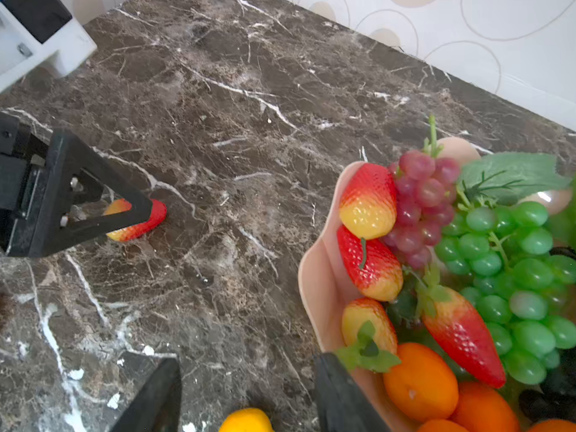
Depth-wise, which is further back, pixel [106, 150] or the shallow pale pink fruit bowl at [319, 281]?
pixel [106, 150]
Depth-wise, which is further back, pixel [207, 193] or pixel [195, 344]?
pixel [207, 193]
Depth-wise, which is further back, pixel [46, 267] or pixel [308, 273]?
pixel [46, 267]
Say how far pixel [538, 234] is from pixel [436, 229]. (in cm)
6.6
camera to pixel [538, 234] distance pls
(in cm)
22.8
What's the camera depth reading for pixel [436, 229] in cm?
23.0
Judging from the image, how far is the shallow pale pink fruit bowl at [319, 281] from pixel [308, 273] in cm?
1.4
